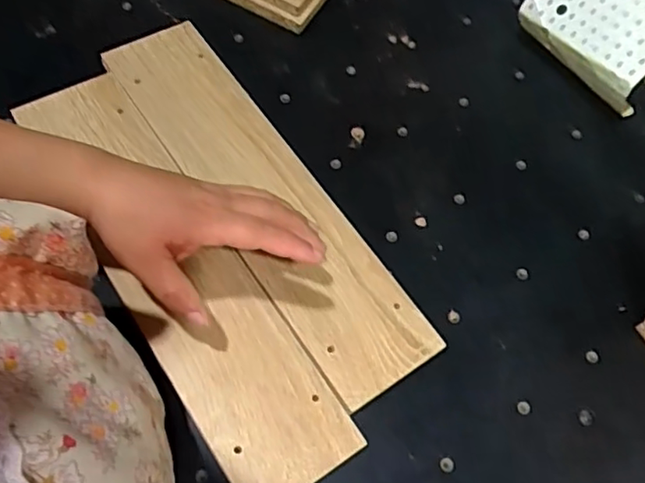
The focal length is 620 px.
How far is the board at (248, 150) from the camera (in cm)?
51.5
